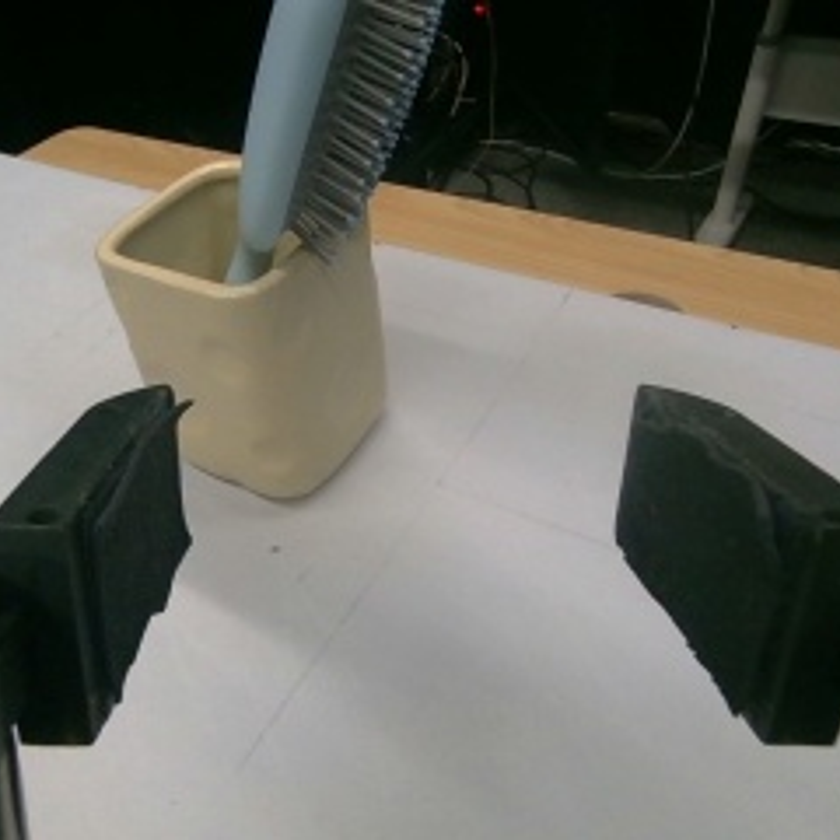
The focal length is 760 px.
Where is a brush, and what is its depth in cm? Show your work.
Pixel: (344, 50)
Edge pixels: (248, 120), (387, 155)
Size in the image = √((387 − 248)² + (155 − 120)²) = 143 px
Real size ≈ 4.2 cm
Distance = focal length × real size ÷ size in the image = 760 × 4.2 ÷ 143 = 22.3 cm
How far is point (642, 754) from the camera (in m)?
0.23
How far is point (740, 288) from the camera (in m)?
0.41
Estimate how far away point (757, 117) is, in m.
1.39
